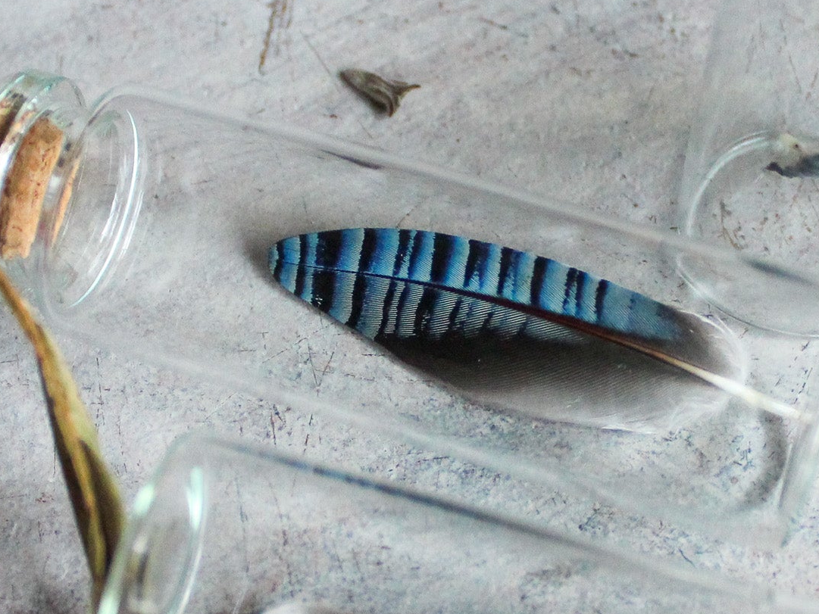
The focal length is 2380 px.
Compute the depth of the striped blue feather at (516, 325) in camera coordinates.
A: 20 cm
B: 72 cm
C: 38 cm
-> A
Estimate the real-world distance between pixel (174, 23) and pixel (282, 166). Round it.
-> 2 cm
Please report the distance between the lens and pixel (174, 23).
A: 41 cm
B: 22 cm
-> B
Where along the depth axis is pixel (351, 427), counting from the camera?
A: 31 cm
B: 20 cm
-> B
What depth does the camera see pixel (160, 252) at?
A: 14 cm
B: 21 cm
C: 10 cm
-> B
